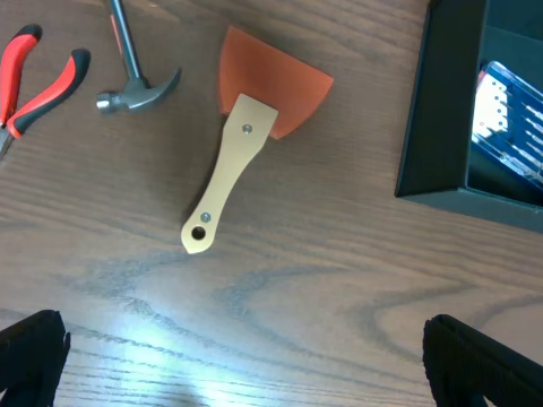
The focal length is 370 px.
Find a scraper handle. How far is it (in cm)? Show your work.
Position in the image: (249, 124)
Edge pixels: (186, 249), (259, 103)
Size in pixels = sqrt((259 - 186)^2 + (249 - 103)^2) = 163 px
True size: about 12.5 cm
Depth = focal length * true size / size in pixels = 370 * 12.5 / 163 = 28.4 cm
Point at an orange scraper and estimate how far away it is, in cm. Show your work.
Position in the image: (272, 88)
Edge pixels: (183, 243), (282, 52)
Size in pixels = sqrt((282 - 183)^2 + (243 - 52)^2) = 215 px
True size: about 17.4 cm
Depth = focal length * true size / size in pixels = 370 * 17.4 / 215 = 29.9 cm
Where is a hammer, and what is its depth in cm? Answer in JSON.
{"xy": [138, 96], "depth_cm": 27.8}
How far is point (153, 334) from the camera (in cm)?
27.8
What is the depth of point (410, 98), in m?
0.32
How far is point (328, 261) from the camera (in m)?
0.30
